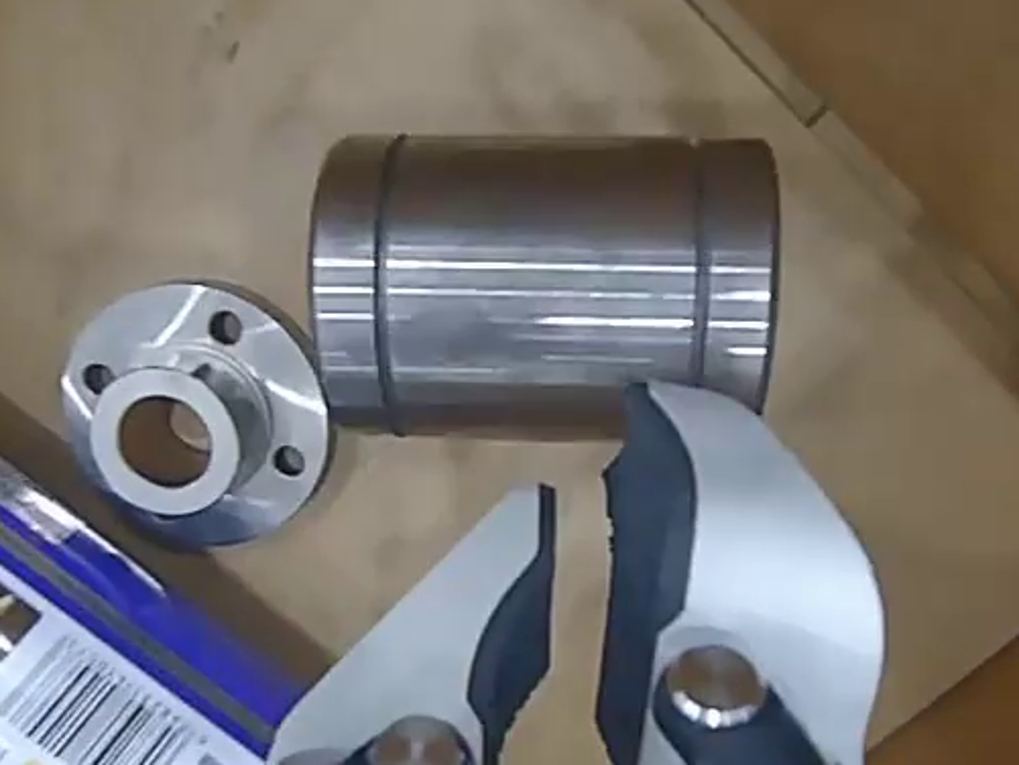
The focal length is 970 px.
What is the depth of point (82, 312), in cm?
20.2
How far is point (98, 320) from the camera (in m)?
0.198
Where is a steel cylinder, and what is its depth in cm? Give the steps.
Location: (487, 285)
Edges: (310, 285), (777, 285)
Apparent size = 777 − 310 = 467 px
True size ≈ 6.7 cm
Distance = focal length × true size ÷ apparent size = 970 × 6.7 ÷ 467 = 13.9 cm
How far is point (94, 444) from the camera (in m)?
0.188
